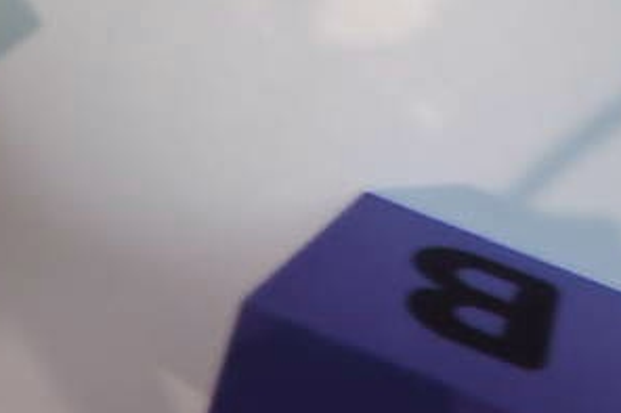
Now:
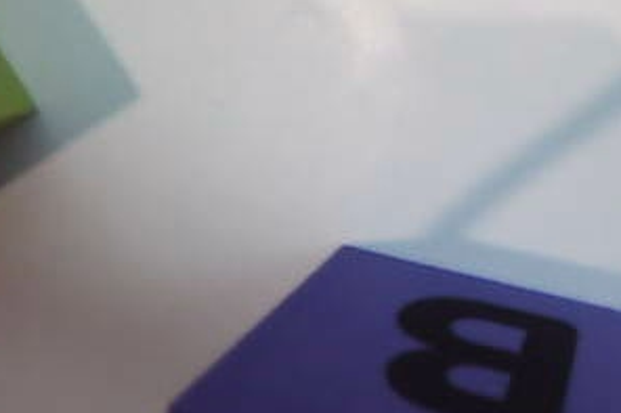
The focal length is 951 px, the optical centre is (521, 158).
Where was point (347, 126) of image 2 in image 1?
[219, 45]
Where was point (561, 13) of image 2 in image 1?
out of view
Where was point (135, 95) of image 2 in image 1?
[36, 26]
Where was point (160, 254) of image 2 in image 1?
[66, 166]
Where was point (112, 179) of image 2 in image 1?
[20, 100]
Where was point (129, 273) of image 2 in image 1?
[40, 184]
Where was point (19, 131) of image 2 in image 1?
out of view
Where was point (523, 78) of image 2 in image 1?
out of view
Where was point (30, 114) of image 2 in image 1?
out of view
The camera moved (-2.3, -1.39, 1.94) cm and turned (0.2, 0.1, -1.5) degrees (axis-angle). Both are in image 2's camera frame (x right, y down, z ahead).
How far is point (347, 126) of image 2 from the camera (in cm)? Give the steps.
Match in image 1: (219, 45)
Lens distortion: small
Without the rotation = (219, 45) rotated by (-0.2, -0.1, 1.5) degrees = (220, 40)
Disparity in x = 220 − 347 = -127 px
Pixels from centre = 220 − 521 = -301 px
Depth = (focal length × move right − pixels from centre × move ahead) / disparity = (951 × (-2.3) − (-301) × 1.94) / (-127) = (-2187.3 − (-583.94)) / (-127) = -1603.36 / (-127) = 12.6 cm
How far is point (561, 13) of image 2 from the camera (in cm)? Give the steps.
Match in image 1: out of view, so can't triangulate
Depth by eye ≈ 12.0 cm
